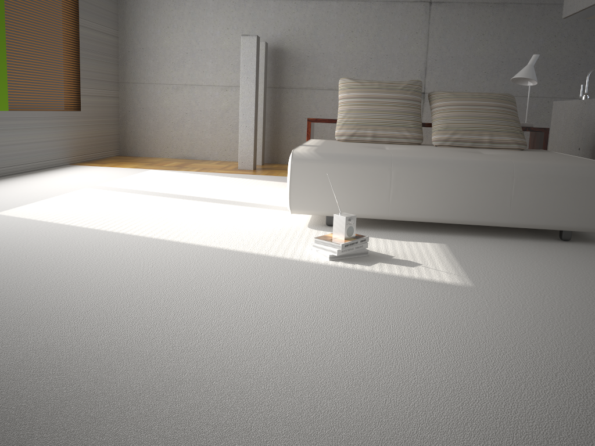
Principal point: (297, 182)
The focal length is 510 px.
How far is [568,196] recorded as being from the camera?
10.7 feet

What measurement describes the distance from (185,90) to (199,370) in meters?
6.41

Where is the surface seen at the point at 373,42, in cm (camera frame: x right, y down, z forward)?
(106, -193, 713)

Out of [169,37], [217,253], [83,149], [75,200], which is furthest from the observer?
[169,37]

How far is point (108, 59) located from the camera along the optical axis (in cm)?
727

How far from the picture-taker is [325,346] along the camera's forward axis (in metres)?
1.74

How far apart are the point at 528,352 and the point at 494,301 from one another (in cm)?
48

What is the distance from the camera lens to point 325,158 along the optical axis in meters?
3.43

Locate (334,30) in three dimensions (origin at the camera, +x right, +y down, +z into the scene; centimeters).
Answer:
(51, -211, 717)

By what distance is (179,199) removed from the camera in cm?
435

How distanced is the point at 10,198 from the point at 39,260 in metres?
1.88

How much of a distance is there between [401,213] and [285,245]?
88 centimetres

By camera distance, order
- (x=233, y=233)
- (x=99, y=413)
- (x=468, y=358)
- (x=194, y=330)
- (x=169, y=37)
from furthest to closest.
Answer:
(x=169, y=37) → (x=233, y=233) → (x=194, y=330) → (x=468, y=358) → (x=99, y=413)

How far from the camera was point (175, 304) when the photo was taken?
81.0 inches

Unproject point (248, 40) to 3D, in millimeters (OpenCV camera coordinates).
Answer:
(-602, -1758, 6376)

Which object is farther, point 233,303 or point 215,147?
point 215,147

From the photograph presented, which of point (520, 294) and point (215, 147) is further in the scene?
point (215, 147)

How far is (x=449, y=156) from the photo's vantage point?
3.47 metres

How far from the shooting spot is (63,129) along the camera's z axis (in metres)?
6.24

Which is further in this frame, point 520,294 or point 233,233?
point 233,233

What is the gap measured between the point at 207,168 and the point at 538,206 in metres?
4.26

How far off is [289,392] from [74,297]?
110 cm

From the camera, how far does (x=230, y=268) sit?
254 centimetres
